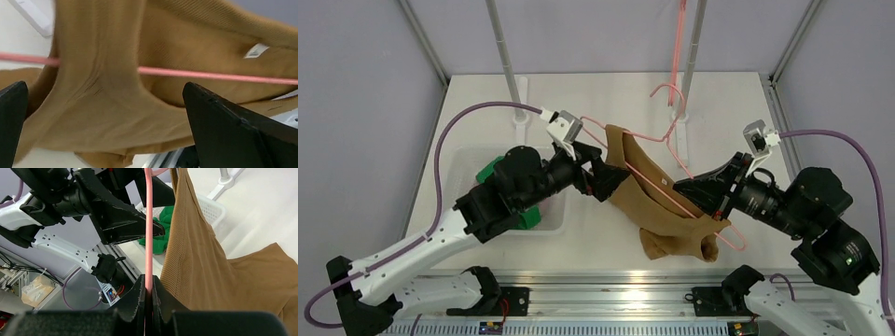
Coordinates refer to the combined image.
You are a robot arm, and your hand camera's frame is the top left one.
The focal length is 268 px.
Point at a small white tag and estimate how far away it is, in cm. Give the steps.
Pixel: (256, 52)
Opposite edges: (248, 58), (263, 44)
Apparent size = √((263 - 248)² + (58 - 44)²) = 21 px
Real size ≈ 1.4 cm
Depth = focal length · real size / apparent size = 268 · 1.4 / 21 = 17.9 cm
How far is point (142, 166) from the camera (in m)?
0.48
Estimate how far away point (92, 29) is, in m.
0.12
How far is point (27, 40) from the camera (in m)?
0.54
